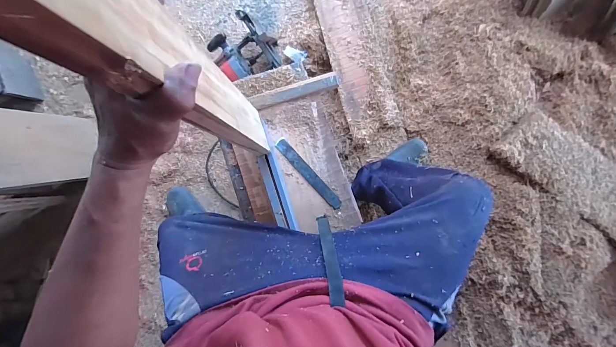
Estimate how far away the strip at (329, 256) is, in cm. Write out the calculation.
Opposite edges: (323, 215), (338, 306)
Real size ≈ 17.1 cm
Size in pixels = √((338 − 323)² + (306 − 215)²) = 92 px
Focal length ≈ 300 px
Distance = focal length × real size ÷ size in pixels = 300 × 17.1 ÷ 92 = 55.8 cm
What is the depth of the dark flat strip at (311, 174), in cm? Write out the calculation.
Opposite edges: (277, 140), (339, 207)
Real size ≈ 21.4 cm
Size in pixels = √((339 − 277)² + (207 − 140)²) = 91 px
Distance = focal length × real size ÷ size in pixels = 300 × 21.4 ÷ 91 = 70.5 cm
